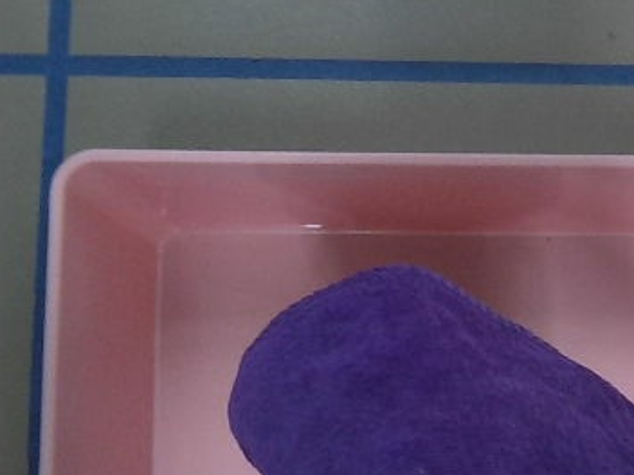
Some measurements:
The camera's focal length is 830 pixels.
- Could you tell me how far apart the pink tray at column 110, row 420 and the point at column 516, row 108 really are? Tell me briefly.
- Roughly 9.0 in in a straight line.
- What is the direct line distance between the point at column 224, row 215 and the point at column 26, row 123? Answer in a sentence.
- That's roughly 4.4 in.
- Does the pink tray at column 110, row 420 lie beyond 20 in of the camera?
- no
